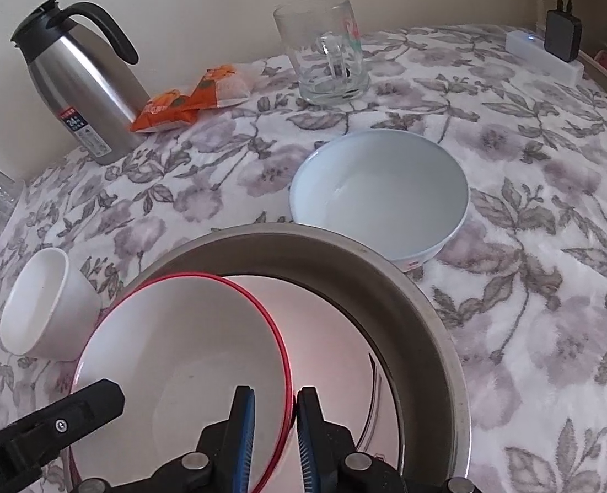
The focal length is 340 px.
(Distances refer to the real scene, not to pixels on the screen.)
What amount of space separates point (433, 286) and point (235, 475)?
185 millimetres

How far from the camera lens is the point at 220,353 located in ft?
0.508

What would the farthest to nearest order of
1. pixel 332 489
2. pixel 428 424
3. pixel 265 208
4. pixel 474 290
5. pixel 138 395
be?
pixel 265 208, pixel 474 290, pixel 138 395, pixel 428 424, pixel 332 489

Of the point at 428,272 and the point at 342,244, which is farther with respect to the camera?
the point at 428,272

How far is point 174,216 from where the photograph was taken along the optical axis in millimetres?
323

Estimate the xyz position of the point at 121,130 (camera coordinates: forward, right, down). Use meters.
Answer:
(0.412, -0.249, -0.176)

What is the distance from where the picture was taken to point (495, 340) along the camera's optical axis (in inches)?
7.24

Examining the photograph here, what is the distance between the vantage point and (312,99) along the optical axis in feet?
1.186

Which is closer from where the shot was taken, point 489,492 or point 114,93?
point 489,492

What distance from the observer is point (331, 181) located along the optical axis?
0.244m

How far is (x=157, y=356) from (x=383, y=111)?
0.305 m

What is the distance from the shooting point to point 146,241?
315 millimetres

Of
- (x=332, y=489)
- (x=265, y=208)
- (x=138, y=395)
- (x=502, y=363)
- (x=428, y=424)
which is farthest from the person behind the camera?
(x=265, y=208)

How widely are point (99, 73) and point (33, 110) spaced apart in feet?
0.912

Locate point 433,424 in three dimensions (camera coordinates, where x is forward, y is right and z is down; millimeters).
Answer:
(119, 56, 71)

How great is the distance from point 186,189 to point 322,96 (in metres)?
0.180

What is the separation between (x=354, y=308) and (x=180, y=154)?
307 millimetres

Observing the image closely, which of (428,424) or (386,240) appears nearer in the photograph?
(428,424)

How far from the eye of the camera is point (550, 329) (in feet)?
0.578

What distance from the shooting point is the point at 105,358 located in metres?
0.145

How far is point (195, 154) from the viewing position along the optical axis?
0.367 metres

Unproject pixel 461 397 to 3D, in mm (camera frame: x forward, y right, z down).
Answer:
(121, 68, 60)

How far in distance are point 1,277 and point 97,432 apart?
0.494 meters
